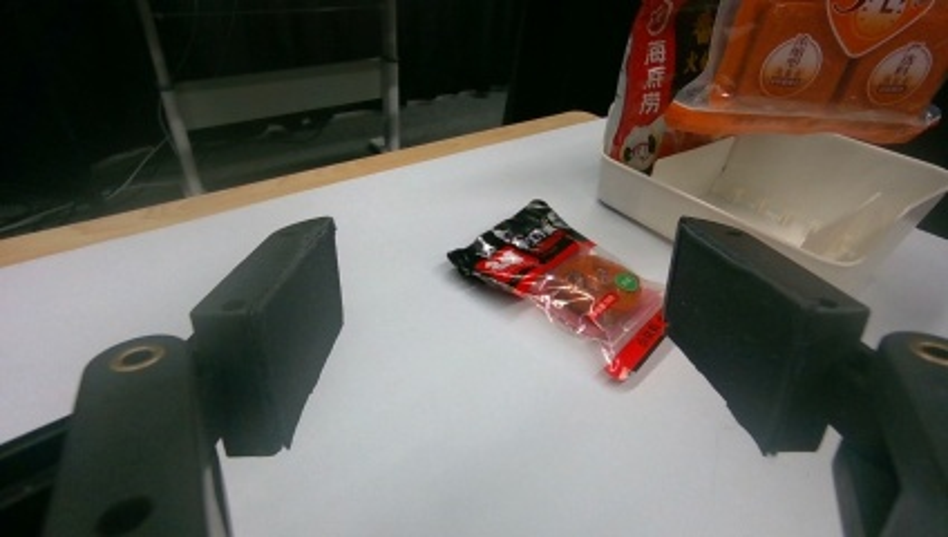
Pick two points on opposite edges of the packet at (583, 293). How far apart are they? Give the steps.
Real size ≈ 15.7 cm
Opposite edges: (490, 228), (659, 346)
Size in pixels = √((659 − 490)² + (346 − 228)²) = 206 px
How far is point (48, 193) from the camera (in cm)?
147.5
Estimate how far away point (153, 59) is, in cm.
135.4
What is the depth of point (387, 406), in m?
0.27
